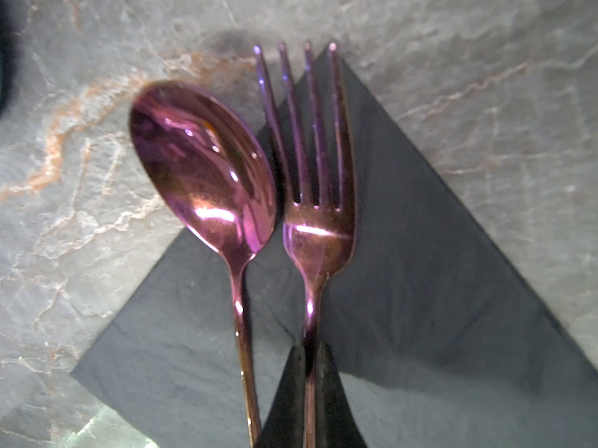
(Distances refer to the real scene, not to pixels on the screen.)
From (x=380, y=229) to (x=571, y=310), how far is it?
60mm

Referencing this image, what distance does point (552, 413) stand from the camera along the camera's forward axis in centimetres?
8.3

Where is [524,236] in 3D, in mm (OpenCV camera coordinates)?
(63, 3, 68)

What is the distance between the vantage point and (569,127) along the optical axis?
0.058m

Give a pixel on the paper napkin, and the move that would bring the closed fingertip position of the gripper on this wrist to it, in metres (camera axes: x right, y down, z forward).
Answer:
[431,310], offset (0.040, -0.021, -0.015)

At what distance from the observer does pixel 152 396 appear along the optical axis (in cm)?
13.7

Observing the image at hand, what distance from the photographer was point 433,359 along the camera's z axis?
0.087 m

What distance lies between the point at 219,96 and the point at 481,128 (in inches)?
2.91

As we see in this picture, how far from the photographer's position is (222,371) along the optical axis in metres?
0.116

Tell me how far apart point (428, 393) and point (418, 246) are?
55 millimetres

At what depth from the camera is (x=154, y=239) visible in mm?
104

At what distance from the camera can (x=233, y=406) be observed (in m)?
0.123

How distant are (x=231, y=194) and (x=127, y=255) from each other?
6.9 centimetres

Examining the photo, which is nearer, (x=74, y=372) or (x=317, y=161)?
(x=317, y=161)

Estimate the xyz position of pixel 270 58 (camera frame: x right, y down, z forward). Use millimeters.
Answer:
(-8, -44, 70)

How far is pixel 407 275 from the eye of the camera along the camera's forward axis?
79 millimetres

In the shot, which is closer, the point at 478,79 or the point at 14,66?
the point at 478,79

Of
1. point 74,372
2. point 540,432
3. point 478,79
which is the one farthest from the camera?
point 74,372

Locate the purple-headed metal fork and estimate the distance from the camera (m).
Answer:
(318, 232), 0.077 m

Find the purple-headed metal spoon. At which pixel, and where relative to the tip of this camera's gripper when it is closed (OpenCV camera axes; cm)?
[201, 166], offset (-2.9, -6.2, -2.6)
